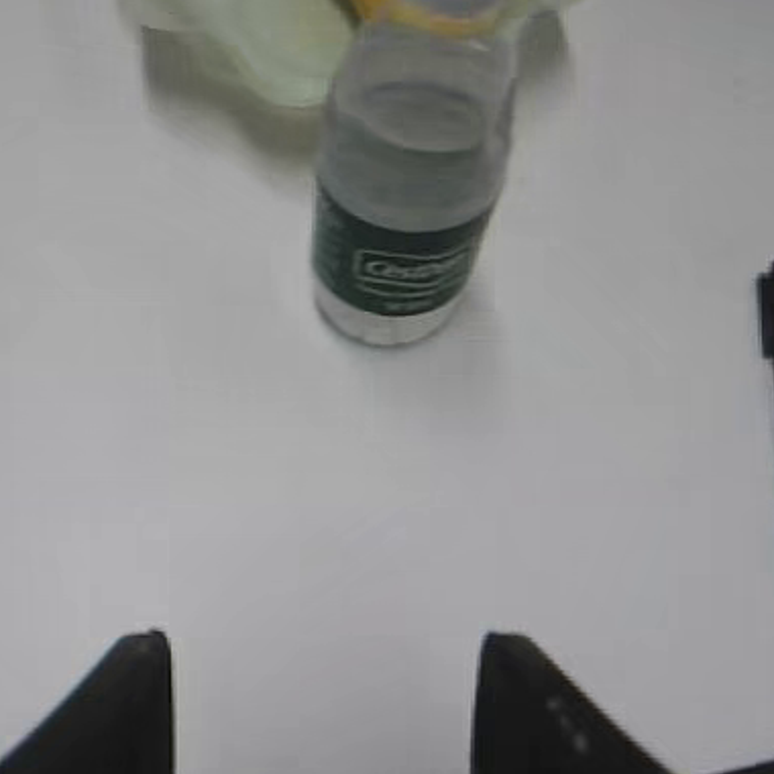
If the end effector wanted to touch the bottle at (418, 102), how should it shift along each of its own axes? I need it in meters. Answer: right 0.030, up 0.059, forward 0.197
